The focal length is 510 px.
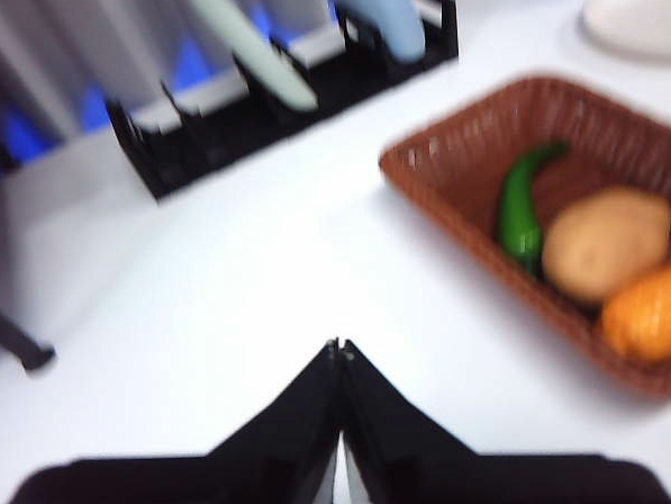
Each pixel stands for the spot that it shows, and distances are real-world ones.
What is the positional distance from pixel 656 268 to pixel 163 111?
62.1 centimetres

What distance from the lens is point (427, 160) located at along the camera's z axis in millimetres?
452

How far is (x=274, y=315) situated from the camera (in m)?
0.427

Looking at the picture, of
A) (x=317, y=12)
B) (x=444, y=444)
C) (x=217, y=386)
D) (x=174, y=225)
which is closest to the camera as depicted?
(x=444, y=444)

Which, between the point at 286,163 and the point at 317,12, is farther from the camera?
the point at 317,12

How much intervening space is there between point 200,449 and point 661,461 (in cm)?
29.2

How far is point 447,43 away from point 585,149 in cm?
24.4

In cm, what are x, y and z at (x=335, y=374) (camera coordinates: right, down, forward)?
(0.0, 2.6, 10.9)

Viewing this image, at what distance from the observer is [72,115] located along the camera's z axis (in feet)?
2.270

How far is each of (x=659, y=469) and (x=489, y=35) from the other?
1.807ft

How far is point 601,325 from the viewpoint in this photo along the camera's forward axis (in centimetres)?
30.5

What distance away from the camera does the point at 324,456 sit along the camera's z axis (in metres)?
0.100

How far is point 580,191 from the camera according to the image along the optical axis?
430mm

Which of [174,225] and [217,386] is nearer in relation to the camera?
[217,386]

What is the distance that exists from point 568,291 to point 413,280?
4.93 inches

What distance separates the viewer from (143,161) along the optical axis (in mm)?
535

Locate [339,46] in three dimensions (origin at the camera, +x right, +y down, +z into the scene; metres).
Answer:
(0.006, -0.291, 0.726)

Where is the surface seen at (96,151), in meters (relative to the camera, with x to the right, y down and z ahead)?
(-0.315, -0.132, 0.678)

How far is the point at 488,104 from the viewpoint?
45.7cm

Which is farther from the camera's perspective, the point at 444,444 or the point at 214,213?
the point at 214,213

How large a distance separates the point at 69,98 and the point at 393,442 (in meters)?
0.739

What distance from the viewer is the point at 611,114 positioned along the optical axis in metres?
0.424

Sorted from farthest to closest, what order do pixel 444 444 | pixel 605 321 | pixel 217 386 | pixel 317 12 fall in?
pixel 317 12, pixel 217 386, pixel 605 321, pixel 444 444
